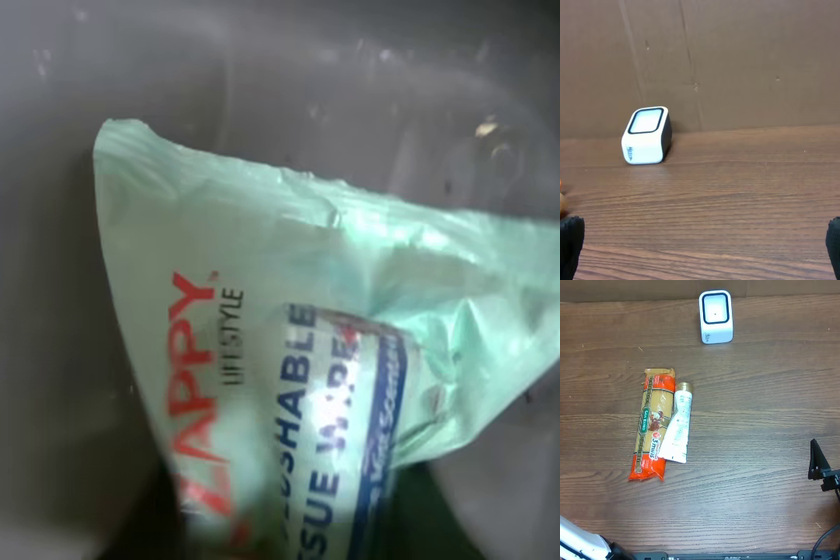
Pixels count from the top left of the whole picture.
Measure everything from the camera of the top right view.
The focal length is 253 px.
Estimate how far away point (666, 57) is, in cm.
60.6
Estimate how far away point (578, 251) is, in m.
0.093
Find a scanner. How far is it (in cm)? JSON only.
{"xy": [646, 135], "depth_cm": 52.8}
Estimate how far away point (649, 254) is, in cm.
32.3
